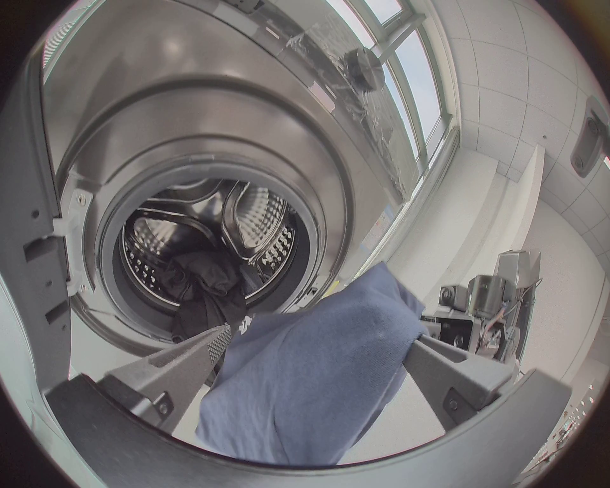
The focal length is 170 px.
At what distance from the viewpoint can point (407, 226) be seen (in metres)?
1.871

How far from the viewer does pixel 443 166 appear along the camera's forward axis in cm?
169.0

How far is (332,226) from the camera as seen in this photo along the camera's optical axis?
0.889ft

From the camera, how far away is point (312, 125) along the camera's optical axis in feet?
0.504

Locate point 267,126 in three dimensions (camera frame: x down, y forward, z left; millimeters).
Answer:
(-115, 139, 37)

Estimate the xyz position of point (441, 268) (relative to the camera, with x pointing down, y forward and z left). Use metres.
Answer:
(0.340, 1.772, -1.814)

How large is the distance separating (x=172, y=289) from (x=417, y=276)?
2.479 m

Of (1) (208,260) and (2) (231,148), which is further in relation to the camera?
(1) (208,260)

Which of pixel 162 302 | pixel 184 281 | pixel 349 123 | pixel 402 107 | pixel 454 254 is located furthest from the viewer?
pixel 454 254

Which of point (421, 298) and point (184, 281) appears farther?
point (421, 298)

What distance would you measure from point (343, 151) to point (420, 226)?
2.377 meters

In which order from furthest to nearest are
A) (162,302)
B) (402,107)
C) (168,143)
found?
(402,107) → (162,302) → (168,143)

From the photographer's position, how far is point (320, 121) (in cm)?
15.2

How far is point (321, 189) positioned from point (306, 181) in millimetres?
28

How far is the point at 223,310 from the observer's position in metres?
0.292

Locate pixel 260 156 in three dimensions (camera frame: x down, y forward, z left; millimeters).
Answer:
(-89, 154, 45)

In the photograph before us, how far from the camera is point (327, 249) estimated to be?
0.299 m

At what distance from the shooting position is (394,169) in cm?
25.0

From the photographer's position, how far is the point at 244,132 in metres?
0.133

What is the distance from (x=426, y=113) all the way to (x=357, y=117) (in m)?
2.246

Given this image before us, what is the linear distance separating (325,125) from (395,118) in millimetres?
146

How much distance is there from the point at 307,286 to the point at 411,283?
224.0 cm
